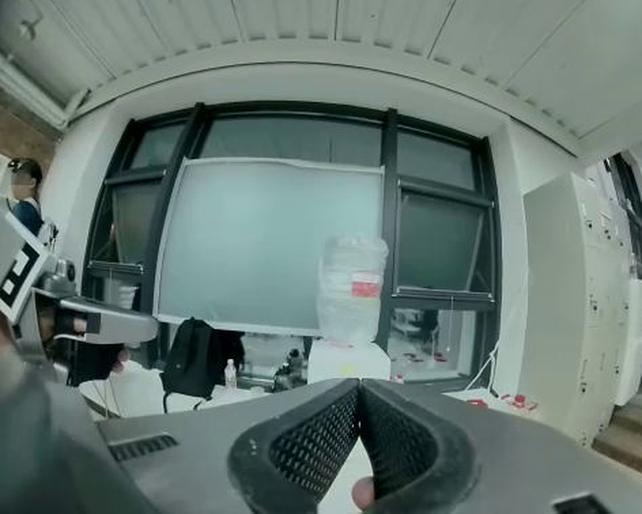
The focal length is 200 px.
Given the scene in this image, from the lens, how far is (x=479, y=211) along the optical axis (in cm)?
142.0

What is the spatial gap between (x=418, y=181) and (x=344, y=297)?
1139 mm

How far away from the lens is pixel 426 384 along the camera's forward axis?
1222mm

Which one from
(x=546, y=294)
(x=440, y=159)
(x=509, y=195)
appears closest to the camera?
(x=546, y=294)

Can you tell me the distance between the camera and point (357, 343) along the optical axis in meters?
0.706

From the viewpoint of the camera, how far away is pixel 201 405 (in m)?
0.944

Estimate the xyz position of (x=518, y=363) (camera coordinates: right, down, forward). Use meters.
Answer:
(1.268, 0.685, 0.856)

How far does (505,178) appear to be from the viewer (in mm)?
1222

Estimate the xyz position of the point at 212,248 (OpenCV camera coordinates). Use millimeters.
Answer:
(-778, -72, 1449)

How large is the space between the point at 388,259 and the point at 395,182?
1.849 feet

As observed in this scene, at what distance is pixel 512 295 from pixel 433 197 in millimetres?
946

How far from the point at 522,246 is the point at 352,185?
1305 mm

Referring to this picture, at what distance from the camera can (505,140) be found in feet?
3.963

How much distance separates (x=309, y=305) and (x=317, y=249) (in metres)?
0.379

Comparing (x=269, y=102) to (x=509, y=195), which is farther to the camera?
(x=269, y=102)

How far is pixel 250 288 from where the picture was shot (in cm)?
138.8

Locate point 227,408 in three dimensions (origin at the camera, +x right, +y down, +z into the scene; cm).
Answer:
(-3.7, 5.4, 6.3)

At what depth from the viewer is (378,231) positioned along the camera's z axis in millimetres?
1404

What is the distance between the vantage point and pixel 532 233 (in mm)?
942

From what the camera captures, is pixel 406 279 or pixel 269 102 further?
pixel 269 102

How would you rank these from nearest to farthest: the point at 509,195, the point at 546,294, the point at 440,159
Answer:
the point at 546,294
the point at 509,195
the point at 440,159

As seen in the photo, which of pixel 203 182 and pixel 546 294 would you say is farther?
pixel 203 182

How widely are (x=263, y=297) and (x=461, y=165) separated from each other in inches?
79.52
